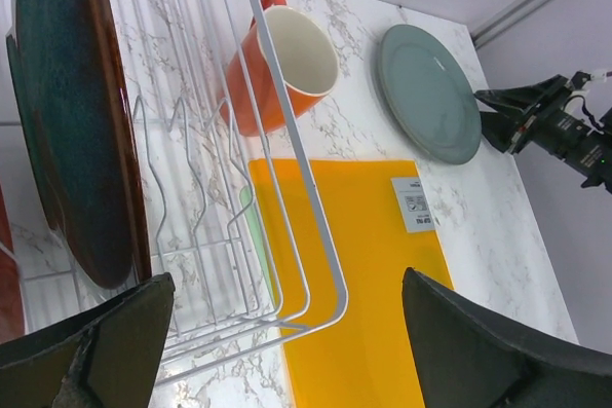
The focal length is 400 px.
Determine if the end effector, advanced 40 centimetres along its pointing direction, would still be short of the orange cup. Return a boolean.
false
How far must the arm move sideways so the gripper is aligned with the orange cup (centimetres)?
right 1.9 centimetres
